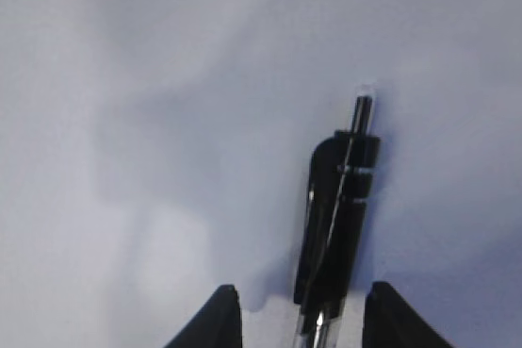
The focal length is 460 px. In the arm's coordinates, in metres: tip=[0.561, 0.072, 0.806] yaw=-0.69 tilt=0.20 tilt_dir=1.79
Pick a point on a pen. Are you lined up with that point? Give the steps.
Pen: pixel (329, 274)
Where the gripper would land: (299, 295)
Error right in the image ≈ 0.008 m
Error up in the image ≈ 0.006 m
Image right, in the arm's axes = (cos(yaw), sin(yaw)) = (cos(-0.69), sin(-0.69)) = (0.771, -0.637)
Image up, in the arm's axes = (-sin(yaw), cos(yaw)) = (0.637, 0.771)
Move = error right * image right + error up * image up = 0.008 * (0.771, -0.637) + 0.006 * (0.637, 0.771) = (0.010, 0.000) m
Goal = tip + move = (0.561, 0.072) + (0.010, 0.000) = (0.571, 0.072) m
Distance to move = sqrt(0.010^2 + 0.000^2) = 0.010 m
Lined up (within 0.02 m)? 0.010 < 0.02, so yes
